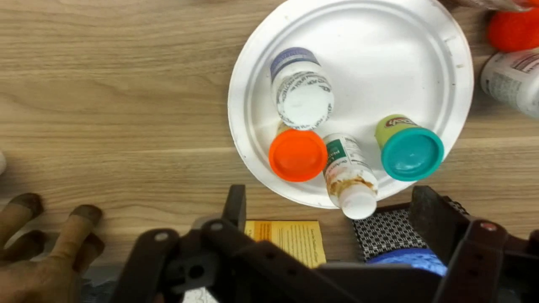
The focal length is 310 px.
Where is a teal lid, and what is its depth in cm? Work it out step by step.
Position in the image: (407, 149)
Edge pixels: (381, 154), (443, 154)
Span in the image = 443 - 381 = 62 px
Physical span ~ 5.2 cm
Distance from the camera = focal length * physical span / span in the image = 310 * 5.2 / 62 = 26.0 cm
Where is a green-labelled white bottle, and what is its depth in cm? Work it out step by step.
Position in the image: (349, 170)
Edge pixels: (326, 188), (367, 165)
Span in the image = sqrt((367 - 326)**2 + (188 - 165)**2) = 47 px
Physical span ~ 3.9 cm
Distance from the camera = focal length * physical span / span in the image = 310 * 3.9 / 47 = 25.7 cm
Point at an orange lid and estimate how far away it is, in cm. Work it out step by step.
Position in the image: (297, 155)
Edge pixels: (268, 152), (326, 159)
Span in the image = sqrt((326 - 268)**2 + (159 - 152)**2) = 58 px
Physical span ~ 5.1 cm
Distance from the camera = focal length * physical span / span in the image = 310 * 5.1 / 58 = 27.3 cm
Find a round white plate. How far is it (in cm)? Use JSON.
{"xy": [387, 54], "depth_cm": 27.5}
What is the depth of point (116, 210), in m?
0.368
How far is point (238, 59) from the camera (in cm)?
26.5
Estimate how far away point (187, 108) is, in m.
0.305
